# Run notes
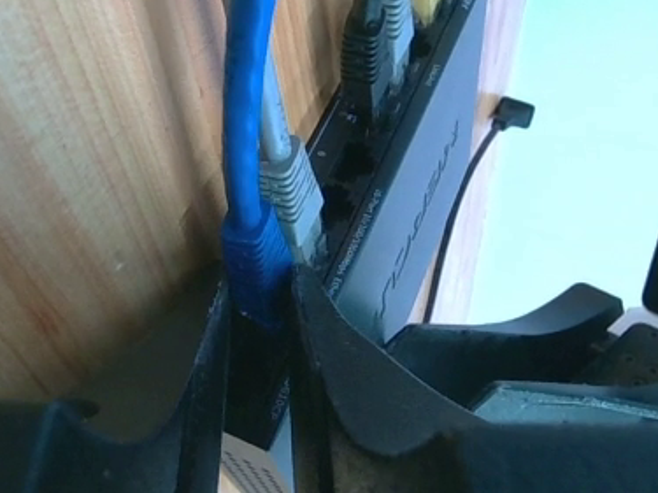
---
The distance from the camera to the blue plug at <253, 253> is 5 in.
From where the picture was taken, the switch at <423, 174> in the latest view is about 8 in away.
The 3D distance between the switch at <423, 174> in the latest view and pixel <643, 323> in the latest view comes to 6 in.
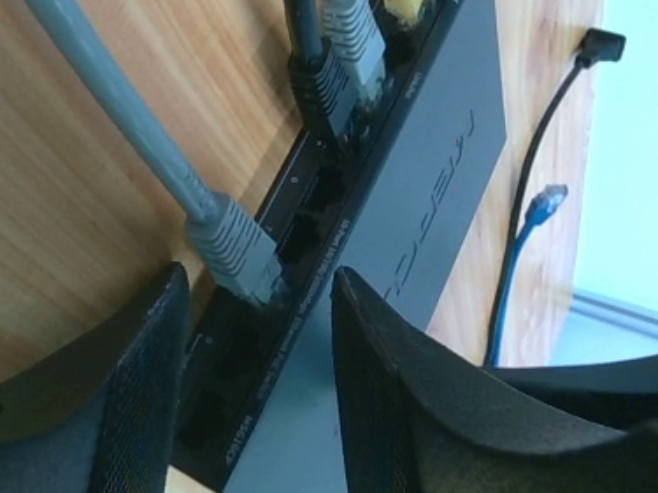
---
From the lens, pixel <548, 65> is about 17 in away.
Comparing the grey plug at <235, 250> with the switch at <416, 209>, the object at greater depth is the switch.
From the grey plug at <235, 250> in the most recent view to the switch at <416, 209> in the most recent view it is 3 in.
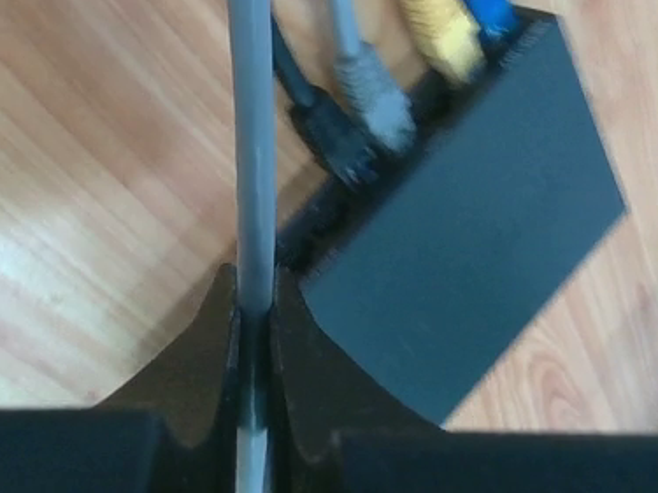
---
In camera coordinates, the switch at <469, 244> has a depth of 8 in.
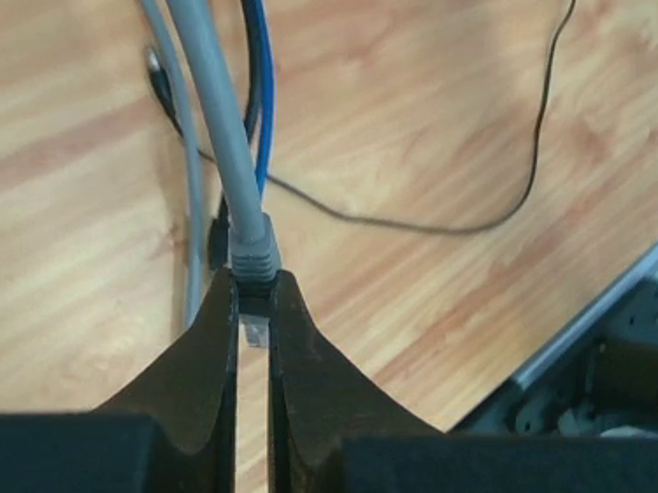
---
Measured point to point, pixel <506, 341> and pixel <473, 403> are 2 in apart.
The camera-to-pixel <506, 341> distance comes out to 19 in.
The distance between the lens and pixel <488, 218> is 19 in.
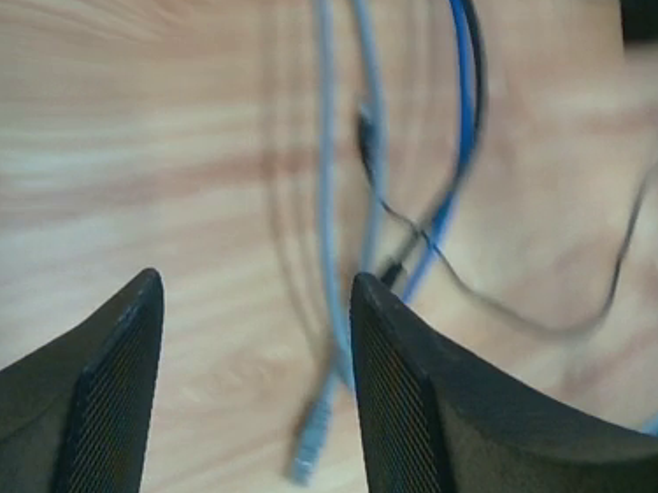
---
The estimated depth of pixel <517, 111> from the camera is 18 in.
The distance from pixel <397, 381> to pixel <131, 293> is 2 in.
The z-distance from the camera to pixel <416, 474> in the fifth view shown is 4 in.
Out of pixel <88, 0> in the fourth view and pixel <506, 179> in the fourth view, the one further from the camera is pixel <506, 179> in the fourth view.
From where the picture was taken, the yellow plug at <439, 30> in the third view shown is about 7 in away.
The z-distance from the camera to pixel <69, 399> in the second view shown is 3 in.
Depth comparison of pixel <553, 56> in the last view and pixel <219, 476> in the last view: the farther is pixel <553, 56> in the last view.
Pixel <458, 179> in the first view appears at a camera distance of 10 in.
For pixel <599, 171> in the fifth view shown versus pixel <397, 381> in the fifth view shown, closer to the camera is pixel <397, 381> in the fifth view shown.
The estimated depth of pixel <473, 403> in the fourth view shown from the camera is 19 in.
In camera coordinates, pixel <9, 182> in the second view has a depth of 4 in.
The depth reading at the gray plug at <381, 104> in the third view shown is 7 in.
